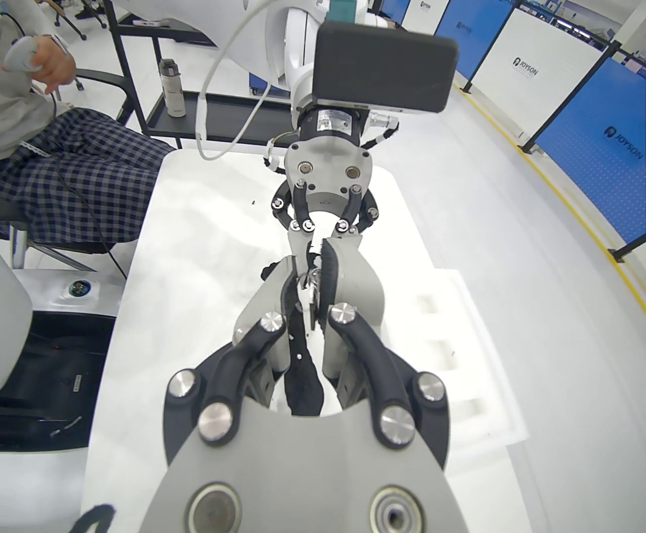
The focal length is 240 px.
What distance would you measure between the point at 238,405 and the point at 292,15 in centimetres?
30.9

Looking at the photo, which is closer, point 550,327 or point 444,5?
point 550,327

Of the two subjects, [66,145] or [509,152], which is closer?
[66,145]

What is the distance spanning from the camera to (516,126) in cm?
283.7

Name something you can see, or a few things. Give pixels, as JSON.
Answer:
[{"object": "key", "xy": [312, 284]}]

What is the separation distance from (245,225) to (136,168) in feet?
1.10

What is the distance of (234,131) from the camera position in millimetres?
1018

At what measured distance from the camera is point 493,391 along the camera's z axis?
1.209 feet

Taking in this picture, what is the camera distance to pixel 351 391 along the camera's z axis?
0.08 metres

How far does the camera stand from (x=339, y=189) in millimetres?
194

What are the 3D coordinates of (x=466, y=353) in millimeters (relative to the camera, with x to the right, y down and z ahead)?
(267, 165, 400)

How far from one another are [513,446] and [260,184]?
138.5 cm

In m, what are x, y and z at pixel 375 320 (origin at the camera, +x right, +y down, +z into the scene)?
(0.026, 0.026, 0.098)

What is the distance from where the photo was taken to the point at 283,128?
1.08 m

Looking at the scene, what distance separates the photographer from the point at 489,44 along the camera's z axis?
2959 mm

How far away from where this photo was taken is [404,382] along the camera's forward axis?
0.07 metres

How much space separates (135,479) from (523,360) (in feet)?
5.09

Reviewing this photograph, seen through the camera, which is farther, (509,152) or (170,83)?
(509,152)
